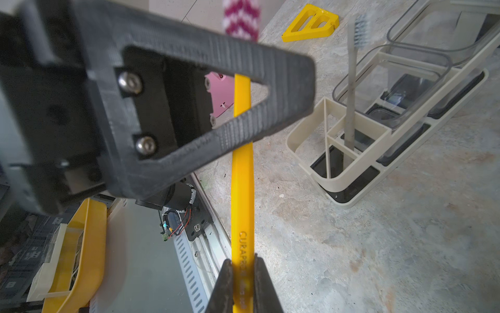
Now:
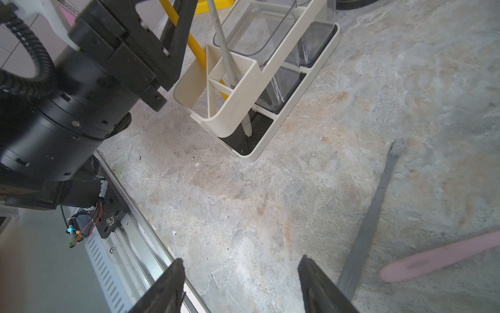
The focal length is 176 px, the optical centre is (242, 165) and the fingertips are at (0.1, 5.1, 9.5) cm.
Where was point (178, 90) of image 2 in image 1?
[290, 138]
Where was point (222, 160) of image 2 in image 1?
[310, 198]
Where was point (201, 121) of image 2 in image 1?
[314, 176]
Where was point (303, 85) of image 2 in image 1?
[424, 137]
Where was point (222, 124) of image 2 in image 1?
[338, 184]
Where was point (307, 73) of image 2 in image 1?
[433, 125]
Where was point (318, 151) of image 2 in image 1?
[441, 219]
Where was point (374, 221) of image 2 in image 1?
out of view
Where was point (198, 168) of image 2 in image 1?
[282, 199]
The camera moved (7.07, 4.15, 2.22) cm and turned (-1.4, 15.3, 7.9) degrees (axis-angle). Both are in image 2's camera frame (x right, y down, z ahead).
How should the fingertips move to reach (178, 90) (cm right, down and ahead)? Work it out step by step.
Match in image 1: (290, 138)
Lens distortion: small
With the camera's turn undone = (290, 138) rotated by (1.4, -15.3, -7.9) degrees = (238, 132)
Disparity in x = 238 - 178 = 60 px
Pixels from centre = 238 - 242 = -4 px
Depth = (focal length × move right - pixels from centre × move ahead) / disparity = (176 × 7.07 - (-4) × 2.22) / 60 = (1244.32 - (-8.88)) / 60 = 1253.2 / 60 = 20.9 cm
Right of the camera ≈ -7.6 cm
Down from the camera ≈ -8.3 cm
Offset = (right, down, depth) - fingertips = (-7.6, -8.3, 20.9) - (0.1, 5.1, 9.5) = (-7.7, -13.4, 11.4) cm
Is that point where the fingertips would close? no
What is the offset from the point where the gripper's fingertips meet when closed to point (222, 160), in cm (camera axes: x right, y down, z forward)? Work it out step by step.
Match in image 1: (310, 198)
Lens distortion: small
With the camera's turn undone = (310, 198) rotated by (1.4, -15.3, -7.9) degrees = (263, 186)
Disparity in x = 263 - 222 = 41 px
Pixels from centre = 263 - 242 = 21 px
Depth = (focal length × move right - pixels from centre × move ahead) / disparity = (176 × 7.07 - 21 × 2.22) / 41 = (1244.32 - 46.62) / 41 = 1197.7 / 41 = 29.2 cm
Right of the camera = (x - centre x) × depth / focal length = (222 - 242) × 29.2 / 176 = -3.3 cm
Down from the camera = (y - centre y) × depth / focal length = (160 - 165) × 29.2 / 176 = -0.8 cm
Offset = (right, down, depth) - fingertips = (-3.3, -0.8, 29.2) - (0.1, 5.1, 9.5) = (-3.4, -5.9, 19.7) cm
Is that point where the fingertips would close? no
